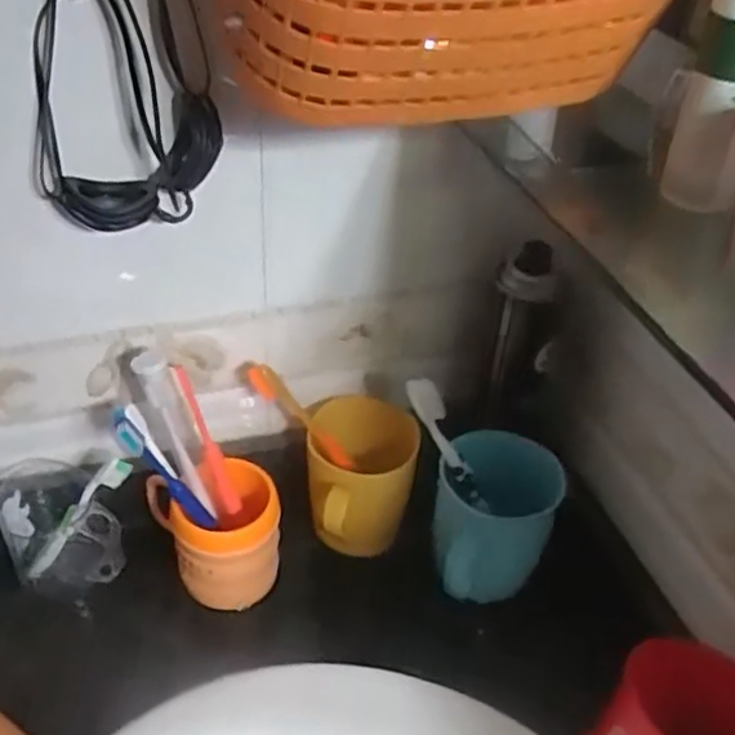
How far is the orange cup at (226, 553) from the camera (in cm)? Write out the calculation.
Endpoints: (225, 457), (225, 610)
Actual size ≈ 11.4 cm
Size in pixels = 610 - 457 = 153 px
Focal length ≈ 800 px
Distance = focal length × actual size / size in pixels = 800 × 11.4 / 153 = 59.6 cm
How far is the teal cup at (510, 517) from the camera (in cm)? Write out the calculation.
Endpoints: (491, 429), (491, 602)
Actual size ≈ 12.4 cm
Size in pixels = 602 - 429 = 173 px
Distance = focal length × actual size / size in pixels = 800 × 12.4 / 173 = 57.3 cm
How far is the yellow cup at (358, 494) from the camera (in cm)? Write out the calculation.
Endpoints: (363, 394), (364, 557)
Actual size ≈ 12.5 cm
Size in pixels = √((364 - 363)² + (557 - 394)²) = 163 px
Distance = focal length × actual size / size in pixels = 800 × 12.5 / 163 = 61.3 cm
